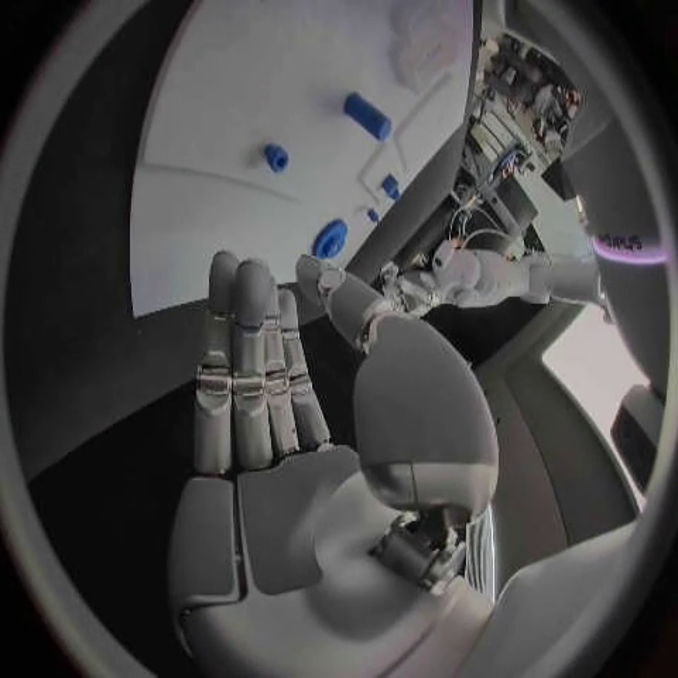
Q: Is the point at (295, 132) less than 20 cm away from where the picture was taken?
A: Yes.
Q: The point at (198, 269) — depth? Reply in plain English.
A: 13.7 cm, roughly.
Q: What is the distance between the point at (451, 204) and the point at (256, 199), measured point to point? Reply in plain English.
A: Somewhere around 152.9 cm.
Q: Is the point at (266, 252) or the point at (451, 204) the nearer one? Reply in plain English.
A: Pretty sure it's the point at (266, 252).
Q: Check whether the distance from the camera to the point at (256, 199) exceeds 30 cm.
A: No.
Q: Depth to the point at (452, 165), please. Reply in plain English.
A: The depth is 37.6 cm.
